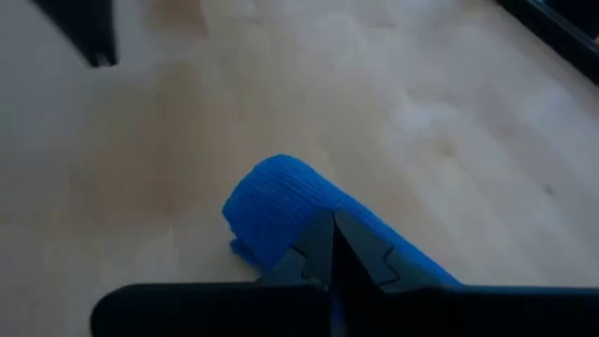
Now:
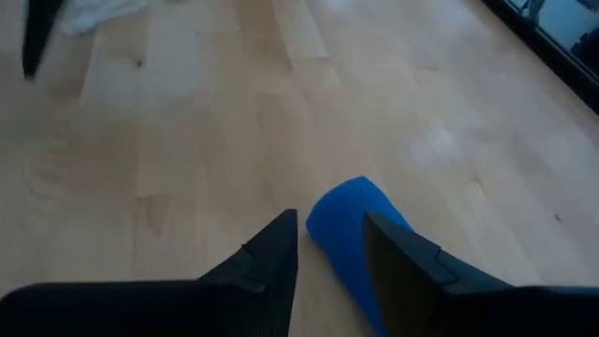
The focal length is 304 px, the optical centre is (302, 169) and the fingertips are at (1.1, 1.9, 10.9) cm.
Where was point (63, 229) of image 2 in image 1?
out of view
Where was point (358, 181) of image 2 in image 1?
[278, 162]
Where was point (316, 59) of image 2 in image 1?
[241, 18]
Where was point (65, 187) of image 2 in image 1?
out of view
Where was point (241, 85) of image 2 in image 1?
[135, 53]
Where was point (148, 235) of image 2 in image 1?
out of view
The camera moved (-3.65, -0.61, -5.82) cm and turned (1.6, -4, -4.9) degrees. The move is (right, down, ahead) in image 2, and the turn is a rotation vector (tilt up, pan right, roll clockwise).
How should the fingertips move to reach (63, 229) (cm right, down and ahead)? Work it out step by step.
In image 1: out of view, so can't triangulate
Depth by eye ~ 17.1 cm
Right of the camera ~ -13.7 cm
Down from the camera ~ 3.4 cm
From the fingertips = (right, down, depth) - fingertips = (-13.7, 3.4, 17.1) - (1.1, 1.9, 10.9) = (-14.8, 1.5, 6.2) cm
Between the fingers? no
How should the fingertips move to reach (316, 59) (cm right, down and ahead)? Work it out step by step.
In image 1: (241, 18)
Lens distortion: small
With the camera's turn undone = (241, 18) rotated by (-1.6, 4, 4.9) degrees = (276, 26)
Parallax in x = 276 - 316 = -40 px
Pixels from centre = 276 - 302 = -26 px
Depth = (focal length * move right - pixels from centre * move ahead) / parallax = (304 * (-3.65) - (-26) * (-5.82)) / (-40) = (-1109.6 - 151.32) / (-40) = -1260.92 / (-40) = 31.5 cm
Right of the camera = (x - centre x) * depth / focal length = (316 - 302) * 31.5 / 304 = 1.5 cm
Down from the camera = (y - centre y) * depth / focal length = (59 - 169) * 31.5 / 304 = -11.4 cm
From the fingertips = (right, down, depth) - fingertips = (1.5, -11.4, 31.5) - (1.1, 1.9, 10.9) = (0.4, -13.3, 20.6) cm
Between the fingers? no
